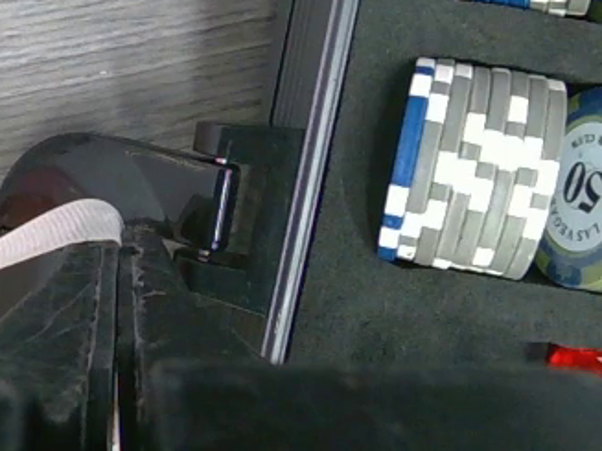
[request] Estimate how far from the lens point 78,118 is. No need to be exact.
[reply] Close to 0.19 m.
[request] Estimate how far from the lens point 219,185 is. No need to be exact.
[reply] Close to 0.16 m.
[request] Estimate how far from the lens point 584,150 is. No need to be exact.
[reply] Close to 0.17 m.
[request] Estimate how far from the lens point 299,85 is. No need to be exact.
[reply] Close to 0.16 m.
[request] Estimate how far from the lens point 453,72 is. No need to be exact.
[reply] Close to 0.15 m.
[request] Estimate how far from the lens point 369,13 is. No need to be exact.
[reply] Close to 0.15 m.
